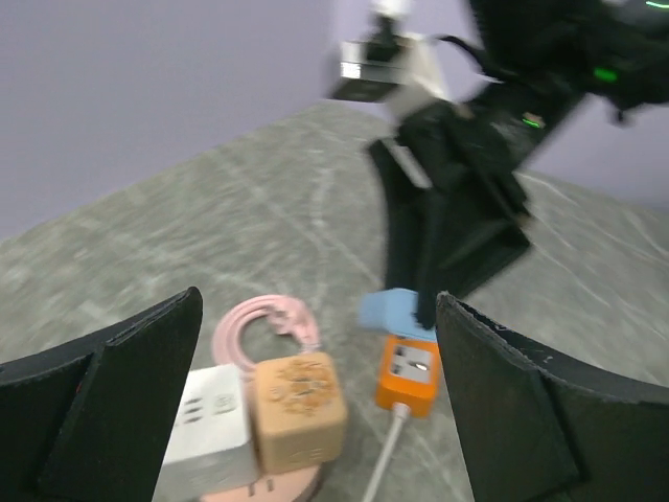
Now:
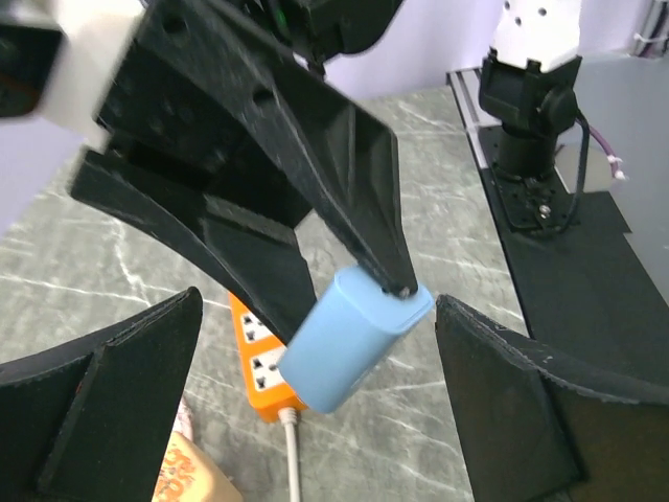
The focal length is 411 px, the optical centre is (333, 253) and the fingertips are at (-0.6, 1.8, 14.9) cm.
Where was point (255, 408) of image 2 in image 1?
[378, 384]
